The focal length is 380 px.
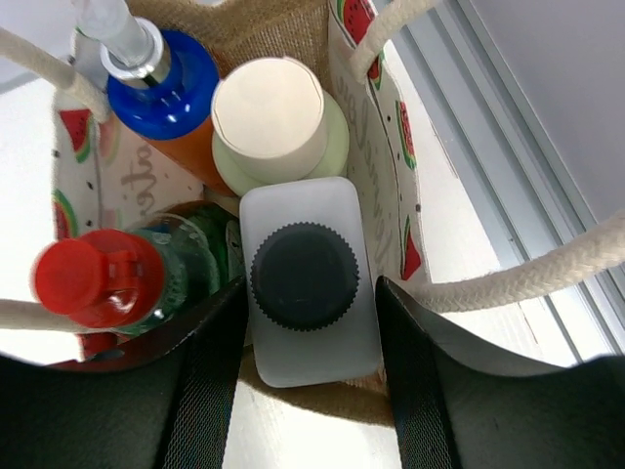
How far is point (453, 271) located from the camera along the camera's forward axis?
29.3 cm

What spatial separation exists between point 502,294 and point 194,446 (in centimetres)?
9.3

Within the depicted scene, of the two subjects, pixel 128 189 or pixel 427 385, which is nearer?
pixel 427 385

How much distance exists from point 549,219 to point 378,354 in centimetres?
26.1

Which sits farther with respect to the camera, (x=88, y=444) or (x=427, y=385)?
(x=427, y=385)

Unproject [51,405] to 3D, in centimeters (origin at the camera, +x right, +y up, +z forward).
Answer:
(-3.0, -1.9, 4.2)

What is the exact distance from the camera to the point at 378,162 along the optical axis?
0.19 meters

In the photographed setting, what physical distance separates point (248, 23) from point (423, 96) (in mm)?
199

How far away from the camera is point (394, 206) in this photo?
174mm

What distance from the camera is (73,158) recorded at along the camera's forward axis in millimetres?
181

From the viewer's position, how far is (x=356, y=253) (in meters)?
0.14

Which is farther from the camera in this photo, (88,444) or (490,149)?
(490,149)

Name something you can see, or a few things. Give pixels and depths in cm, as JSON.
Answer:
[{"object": "canvas bag", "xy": [375, 127], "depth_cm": 18.6}, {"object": "square black-capped bottle", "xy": [306, 276], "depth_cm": 12.2}]

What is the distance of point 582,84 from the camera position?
0.937ft

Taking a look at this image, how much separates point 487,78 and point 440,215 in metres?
0.14

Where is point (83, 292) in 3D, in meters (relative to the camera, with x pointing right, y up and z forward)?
(-0.068, -0.016, 0.110)

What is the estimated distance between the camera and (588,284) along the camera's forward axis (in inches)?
12.01

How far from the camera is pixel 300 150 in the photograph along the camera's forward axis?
16.0cm
